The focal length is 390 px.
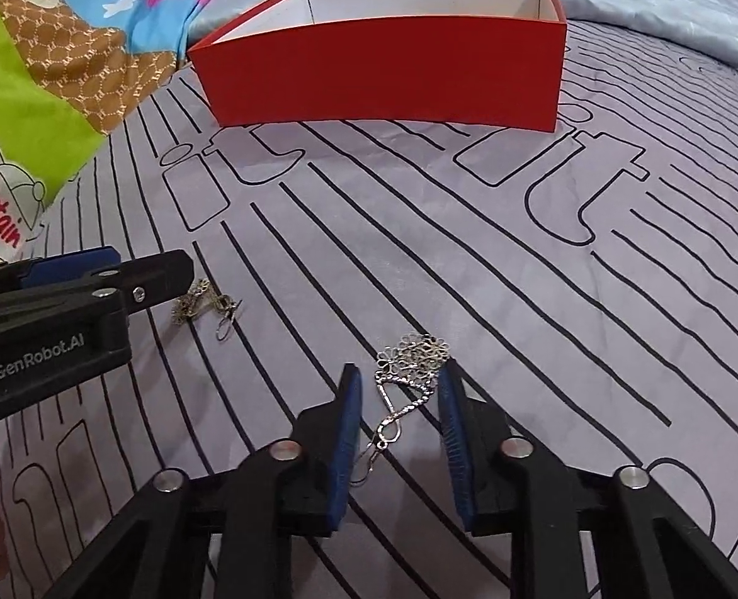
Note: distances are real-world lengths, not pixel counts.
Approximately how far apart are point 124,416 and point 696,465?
0.221 metres

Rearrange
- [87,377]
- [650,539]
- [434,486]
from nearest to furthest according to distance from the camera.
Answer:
1. [650,539]
2. [87,377]
3. [434,486]

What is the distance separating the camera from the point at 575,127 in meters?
0.185

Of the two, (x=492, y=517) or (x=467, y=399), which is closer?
(x=492, y=517)

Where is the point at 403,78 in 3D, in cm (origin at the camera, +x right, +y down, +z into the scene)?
(1.7, -11.8, 18.6)

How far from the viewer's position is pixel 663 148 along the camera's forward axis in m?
0.166

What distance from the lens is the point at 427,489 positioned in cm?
10.9

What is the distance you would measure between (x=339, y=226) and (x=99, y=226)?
0.177m

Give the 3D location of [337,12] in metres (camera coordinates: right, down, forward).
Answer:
(-0.038, -0.280, 0.308)

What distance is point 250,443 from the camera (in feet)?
0.415

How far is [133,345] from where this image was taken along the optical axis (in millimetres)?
160

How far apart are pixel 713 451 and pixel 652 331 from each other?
0.174 ft

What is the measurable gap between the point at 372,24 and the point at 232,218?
4.85 inches

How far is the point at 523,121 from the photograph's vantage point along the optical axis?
18.5 centimetres

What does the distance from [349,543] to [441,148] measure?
182mm

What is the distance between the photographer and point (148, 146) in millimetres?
261

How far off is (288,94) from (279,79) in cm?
1.2

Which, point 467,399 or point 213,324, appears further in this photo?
point 213,324

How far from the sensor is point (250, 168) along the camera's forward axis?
211 mm

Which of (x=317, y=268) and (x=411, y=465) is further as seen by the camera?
(x=317, y=268)

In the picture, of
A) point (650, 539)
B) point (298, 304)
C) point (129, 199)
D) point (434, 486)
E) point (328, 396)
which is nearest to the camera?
point (650, 539)

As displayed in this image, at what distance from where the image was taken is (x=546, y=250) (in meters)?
0.146

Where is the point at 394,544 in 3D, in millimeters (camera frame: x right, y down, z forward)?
(6, 74, 101)
